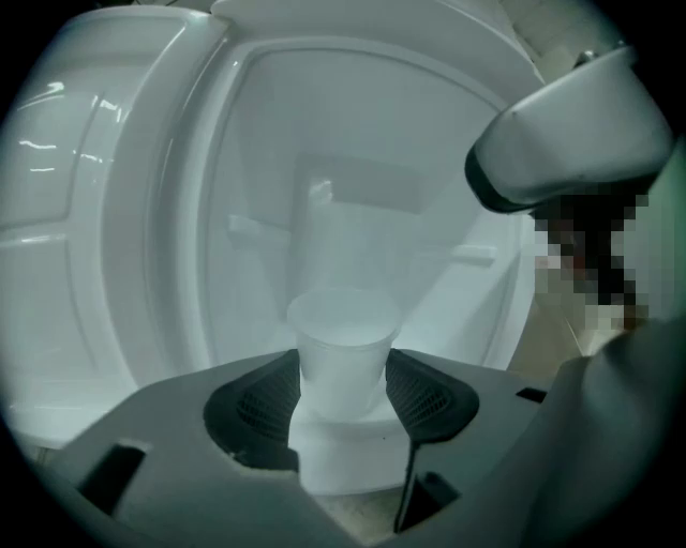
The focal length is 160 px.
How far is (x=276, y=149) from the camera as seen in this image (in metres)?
0.20

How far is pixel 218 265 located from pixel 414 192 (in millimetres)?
333

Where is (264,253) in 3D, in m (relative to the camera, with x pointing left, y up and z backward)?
(0.114, 0.028, -0.216)

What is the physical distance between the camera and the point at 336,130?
206 millimetres

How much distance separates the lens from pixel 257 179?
0.20m

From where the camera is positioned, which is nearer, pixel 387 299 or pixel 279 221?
pixel 279 221

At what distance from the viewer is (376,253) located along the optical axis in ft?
0.83

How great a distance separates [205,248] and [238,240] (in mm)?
65

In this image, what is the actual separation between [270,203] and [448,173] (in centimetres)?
29.4

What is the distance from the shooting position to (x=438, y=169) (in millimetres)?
224

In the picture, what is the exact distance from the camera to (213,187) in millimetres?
199

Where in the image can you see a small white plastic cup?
(342, 359)

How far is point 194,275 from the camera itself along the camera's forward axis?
211 mm

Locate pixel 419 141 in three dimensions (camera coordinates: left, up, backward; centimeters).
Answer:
(-12.7, 22.2, -21.5)

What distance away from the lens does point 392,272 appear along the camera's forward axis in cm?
26.2

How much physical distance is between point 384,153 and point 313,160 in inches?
4.42

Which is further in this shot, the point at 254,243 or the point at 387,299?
the point at 387,299
